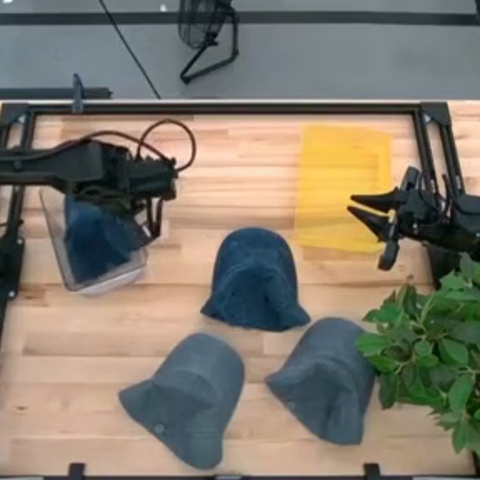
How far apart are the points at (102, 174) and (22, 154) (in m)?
0.11
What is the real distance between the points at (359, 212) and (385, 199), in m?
0.05
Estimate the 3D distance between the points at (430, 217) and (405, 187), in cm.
7.6
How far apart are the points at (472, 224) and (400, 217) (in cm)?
13.4
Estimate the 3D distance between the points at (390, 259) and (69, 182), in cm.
50.7
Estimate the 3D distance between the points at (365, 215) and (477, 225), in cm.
17.8
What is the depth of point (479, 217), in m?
0.79
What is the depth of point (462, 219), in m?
0.79
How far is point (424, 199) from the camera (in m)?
0.83
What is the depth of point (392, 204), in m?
0.92
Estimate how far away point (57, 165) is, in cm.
70.0
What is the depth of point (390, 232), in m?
0.89
